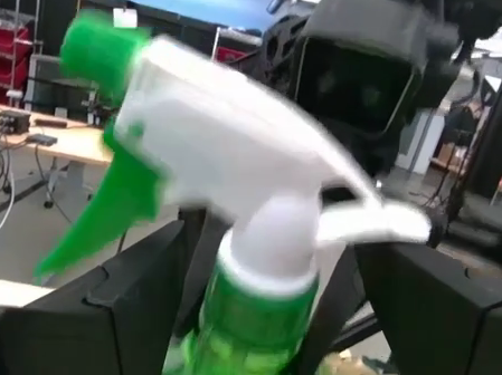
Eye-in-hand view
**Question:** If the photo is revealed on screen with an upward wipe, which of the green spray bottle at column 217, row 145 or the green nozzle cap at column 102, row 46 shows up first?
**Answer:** the green spray bottle

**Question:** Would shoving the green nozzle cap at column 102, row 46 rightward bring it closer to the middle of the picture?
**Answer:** yes

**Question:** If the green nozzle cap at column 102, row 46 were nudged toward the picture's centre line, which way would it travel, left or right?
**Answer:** right

